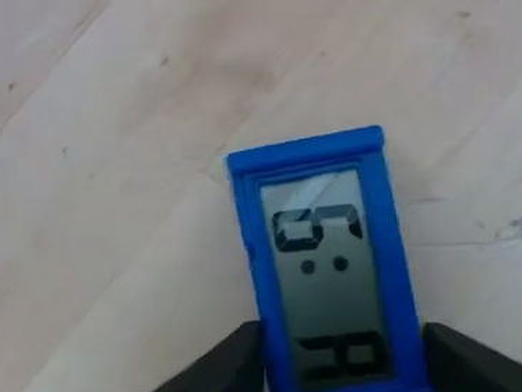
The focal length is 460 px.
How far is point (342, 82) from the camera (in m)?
0.105
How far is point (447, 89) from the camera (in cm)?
10.5
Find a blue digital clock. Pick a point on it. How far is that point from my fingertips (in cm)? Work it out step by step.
Where the fingertips would meet: at (342, 339), depth ≈ 11.0 cm
Blue digital clock: at (316, 210), depth ≈ 9.6 cm
Ahead = object depth - fingertip depth = 9.6 - 11.0 = -1.4 cm
Right of the fingertips ≈ -0.7 cm
Down from the fingertips ≈ -2.9 cm
Straight-line distance = sqrt(ahead^2 + right^2 + down^2) = sqrt((-1.4)^2 + (-0.7)^2 + (-2.9)^2) = 3.3 cm
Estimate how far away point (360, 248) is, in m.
0.096
